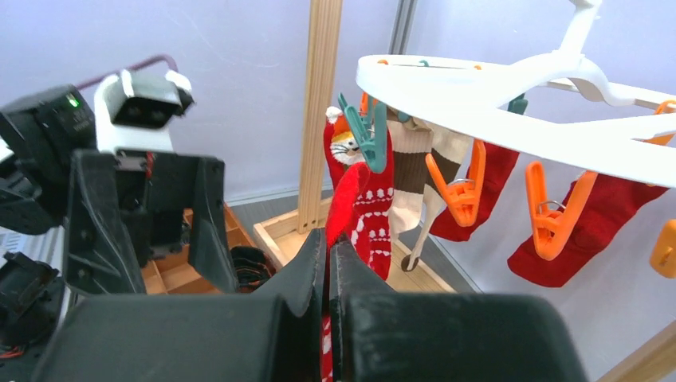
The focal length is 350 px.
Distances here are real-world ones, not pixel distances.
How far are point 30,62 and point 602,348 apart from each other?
40.16 inches

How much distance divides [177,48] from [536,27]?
0.62 meters

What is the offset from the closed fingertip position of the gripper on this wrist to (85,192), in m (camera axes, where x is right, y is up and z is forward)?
(-0.160, 0.020, 0.075)

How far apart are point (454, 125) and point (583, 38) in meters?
0.16

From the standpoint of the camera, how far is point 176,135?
749 millimetres

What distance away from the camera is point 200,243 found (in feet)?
0.98

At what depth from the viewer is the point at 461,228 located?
56.6 centimetres

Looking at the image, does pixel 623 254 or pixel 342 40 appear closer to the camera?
pixel 623 254

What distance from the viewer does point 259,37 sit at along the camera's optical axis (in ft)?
2.27

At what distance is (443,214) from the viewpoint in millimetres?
547

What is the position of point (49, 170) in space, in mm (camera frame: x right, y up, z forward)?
(-245, 21, 294)

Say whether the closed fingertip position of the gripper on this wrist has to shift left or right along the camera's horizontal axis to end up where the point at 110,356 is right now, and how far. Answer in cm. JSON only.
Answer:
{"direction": "left", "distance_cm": 1.7}

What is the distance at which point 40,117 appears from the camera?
10.50 inches

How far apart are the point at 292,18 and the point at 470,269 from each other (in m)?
0.64

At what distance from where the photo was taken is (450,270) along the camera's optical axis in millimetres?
740

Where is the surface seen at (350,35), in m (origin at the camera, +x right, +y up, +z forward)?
(0.037, 0.356, 0.764)

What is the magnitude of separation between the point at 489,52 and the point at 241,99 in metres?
0.51

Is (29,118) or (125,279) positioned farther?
(29,118)

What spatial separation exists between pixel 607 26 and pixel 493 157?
0.723 feet

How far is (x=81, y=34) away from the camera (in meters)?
0.58

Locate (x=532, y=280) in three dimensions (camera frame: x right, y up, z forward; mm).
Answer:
(296, -127, 511)

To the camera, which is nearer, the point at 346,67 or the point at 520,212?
the point at 520,212

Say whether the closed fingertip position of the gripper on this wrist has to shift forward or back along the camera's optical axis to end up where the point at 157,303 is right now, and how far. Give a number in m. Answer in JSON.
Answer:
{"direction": "back", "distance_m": 0.116}

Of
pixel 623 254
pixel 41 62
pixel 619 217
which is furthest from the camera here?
pixel 41 62

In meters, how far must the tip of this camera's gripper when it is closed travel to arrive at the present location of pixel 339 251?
0.04

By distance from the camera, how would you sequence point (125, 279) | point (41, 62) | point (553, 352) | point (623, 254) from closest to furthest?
point (553, 352), point (125, 279), point (623, 254), point (41, 62)

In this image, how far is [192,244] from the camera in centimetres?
30.6
